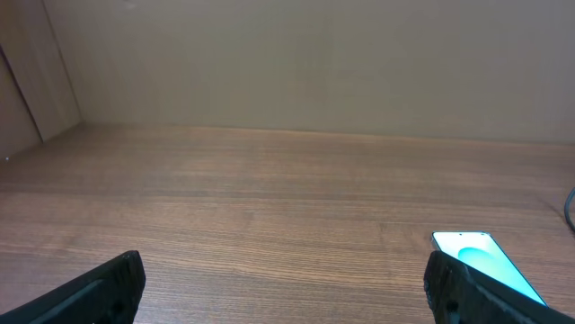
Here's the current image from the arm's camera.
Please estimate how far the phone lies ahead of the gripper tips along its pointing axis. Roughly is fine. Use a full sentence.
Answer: Ignoring sideways offset, the phone is ahead of the fingertips along the approach axis by 18 cm.
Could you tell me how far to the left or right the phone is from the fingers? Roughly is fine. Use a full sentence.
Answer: The horizontal offset in the image from the tool tip to the phone is 21 cm right.
